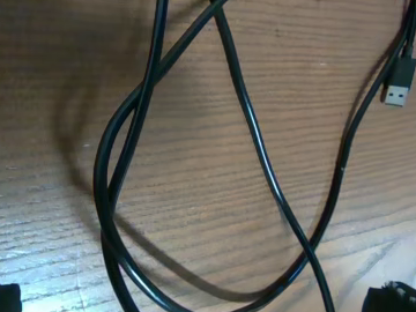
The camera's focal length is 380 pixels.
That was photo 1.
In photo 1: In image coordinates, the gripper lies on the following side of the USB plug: left.
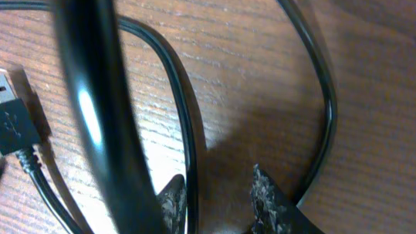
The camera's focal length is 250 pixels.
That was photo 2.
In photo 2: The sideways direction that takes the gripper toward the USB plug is left.
